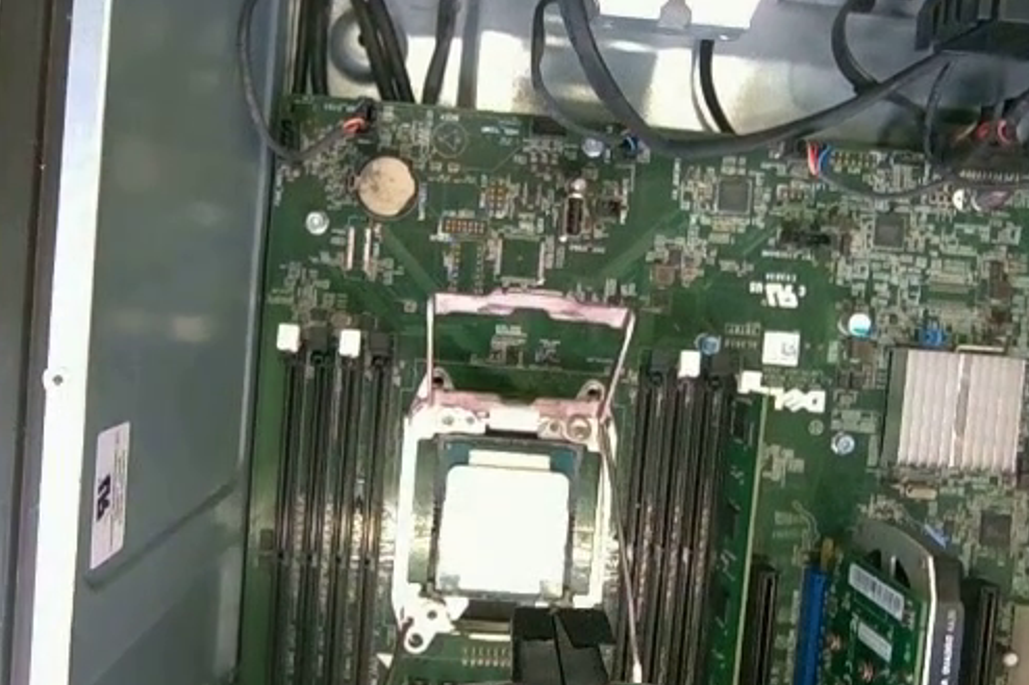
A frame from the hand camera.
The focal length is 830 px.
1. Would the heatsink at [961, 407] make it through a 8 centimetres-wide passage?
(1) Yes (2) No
(1)
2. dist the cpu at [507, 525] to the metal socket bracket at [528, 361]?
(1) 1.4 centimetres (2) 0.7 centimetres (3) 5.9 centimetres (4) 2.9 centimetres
(3)
